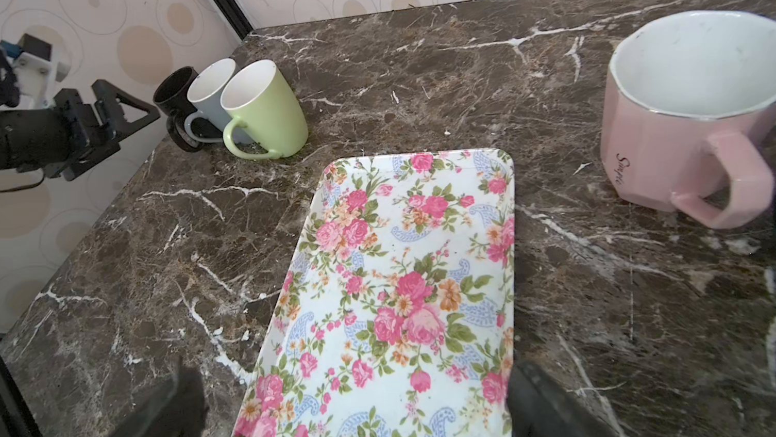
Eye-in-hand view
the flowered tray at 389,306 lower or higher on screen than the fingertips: higher
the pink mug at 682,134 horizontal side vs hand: right
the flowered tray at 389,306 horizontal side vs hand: right
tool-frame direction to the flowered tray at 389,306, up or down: down
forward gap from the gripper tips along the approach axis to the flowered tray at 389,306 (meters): 0.165
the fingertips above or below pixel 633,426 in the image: above
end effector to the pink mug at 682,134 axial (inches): 4.8
